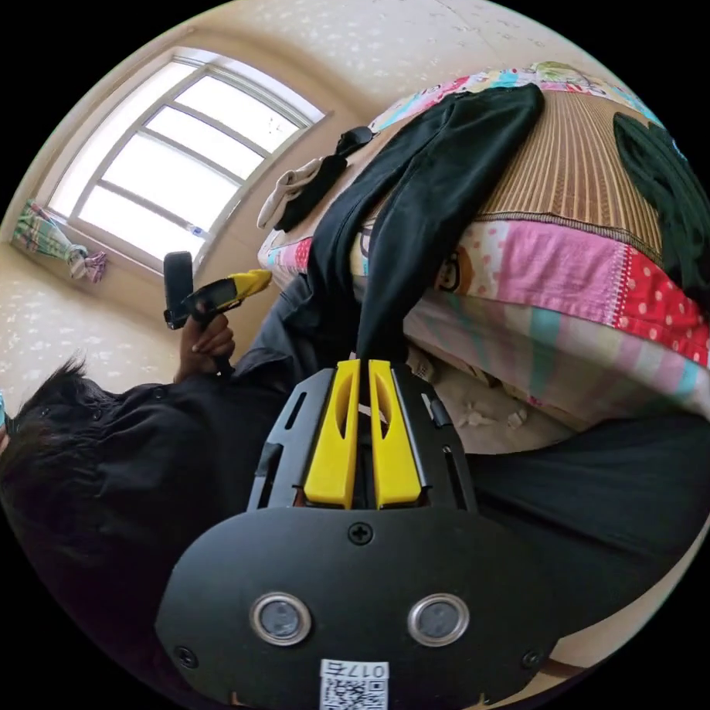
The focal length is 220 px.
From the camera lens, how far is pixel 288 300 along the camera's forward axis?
0.479 metres

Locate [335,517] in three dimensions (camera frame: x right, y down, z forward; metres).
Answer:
(-0.005, 0.041, 0.046)

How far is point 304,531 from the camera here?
43mm

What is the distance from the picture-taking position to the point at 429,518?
0.146ft

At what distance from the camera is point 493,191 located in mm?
173

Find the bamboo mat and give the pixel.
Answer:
[576, 158]

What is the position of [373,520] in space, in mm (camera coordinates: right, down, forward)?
(5, 42, 46)

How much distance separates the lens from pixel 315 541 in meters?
0.041

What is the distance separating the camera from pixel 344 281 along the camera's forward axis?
0.374m

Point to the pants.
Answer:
(437, 189)

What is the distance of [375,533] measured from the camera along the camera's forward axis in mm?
42

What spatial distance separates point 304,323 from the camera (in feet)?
1.341
